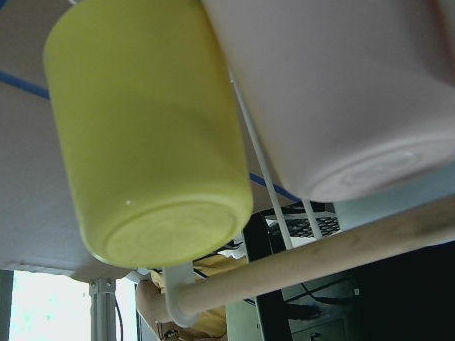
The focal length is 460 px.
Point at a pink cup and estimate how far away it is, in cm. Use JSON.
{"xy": [324, 41], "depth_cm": 11.8}
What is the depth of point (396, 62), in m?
0.111
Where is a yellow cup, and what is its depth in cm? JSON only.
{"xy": [146, 122], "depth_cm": 14.1}
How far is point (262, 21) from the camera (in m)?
0.132
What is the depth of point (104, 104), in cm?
14.5
